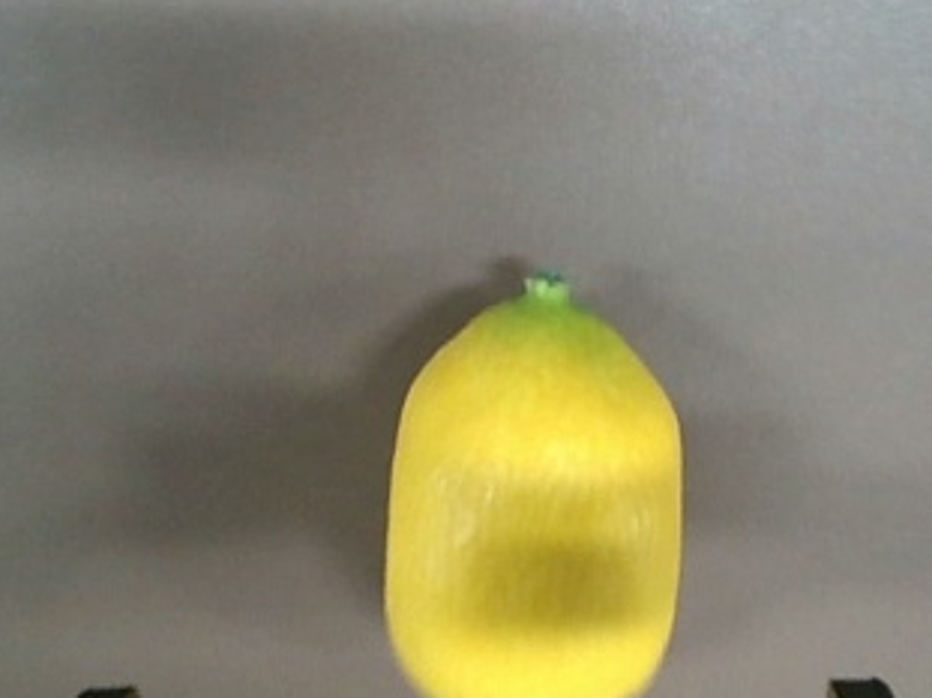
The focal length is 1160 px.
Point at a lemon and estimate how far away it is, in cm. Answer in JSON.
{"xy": [534, 552], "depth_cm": 20.6}
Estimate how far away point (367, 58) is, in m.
0.239
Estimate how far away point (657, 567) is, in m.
0.213
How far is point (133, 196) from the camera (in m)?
0.245
